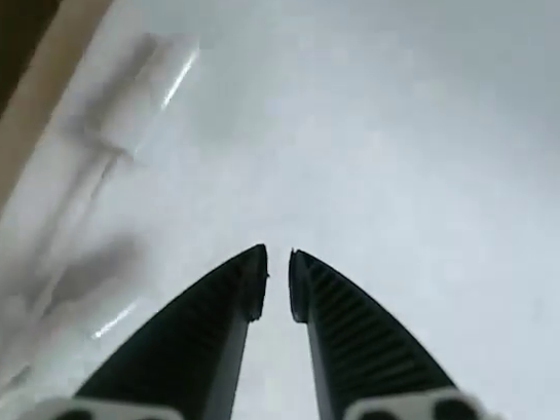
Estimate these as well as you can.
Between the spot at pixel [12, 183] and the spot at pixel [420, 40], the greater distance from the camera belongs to the spot at pixel [420, 40].
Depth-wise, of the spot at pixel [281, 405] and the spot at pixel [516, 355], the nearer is the spot at pixel [281, 405].
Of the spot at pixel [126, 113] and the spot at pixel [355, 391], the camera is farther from the spot at pixel [126, 113].
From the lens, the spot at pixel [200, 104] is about 0.182 m away.
